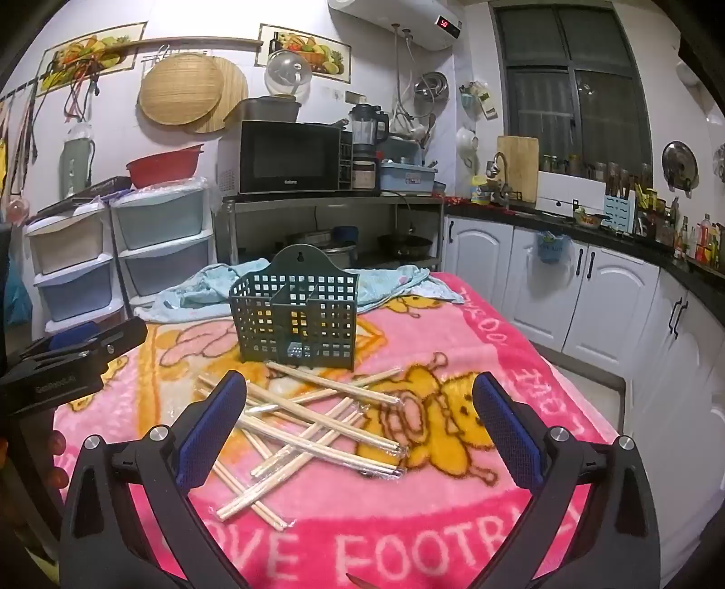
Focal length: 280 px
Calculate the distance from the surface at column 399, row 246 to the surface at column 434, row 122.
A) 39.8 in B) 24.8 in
A) 39.8 in
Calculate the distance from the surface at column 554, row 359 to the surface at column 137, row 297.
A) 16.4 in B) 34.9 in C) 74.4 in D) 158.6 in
C) 74.4 in
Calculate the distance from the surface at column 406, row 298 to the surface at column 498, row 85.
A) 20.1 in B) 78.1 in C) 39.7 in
B) 78.1 in
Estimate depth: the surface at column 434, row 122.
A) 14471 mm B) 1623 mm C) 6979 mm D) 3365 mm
B) 1623 mm
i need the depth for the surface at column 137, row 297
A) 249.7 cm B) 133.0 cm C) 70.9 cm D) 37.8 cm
C) 70.9 cm
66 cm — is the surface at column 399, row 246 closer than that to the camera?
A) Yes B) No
B) No
